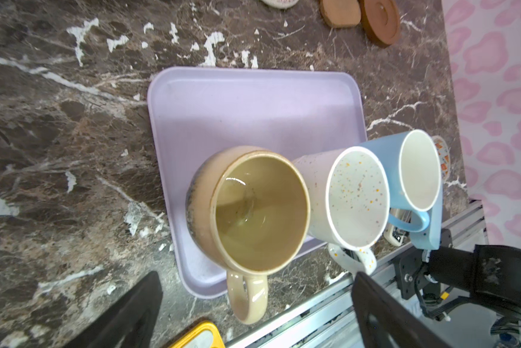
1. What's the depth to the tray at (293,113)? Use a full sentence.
Along the camera's viewing axis, the tray at (293,113) is 27.5 centimetres out.
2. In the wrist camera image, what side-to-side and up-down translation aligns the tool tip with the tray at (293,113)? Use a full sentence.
Aiming the tool tip at the tray at (293,113) without moving forward requires 5.6 centimetres to the right and 2.7 centimetres up.
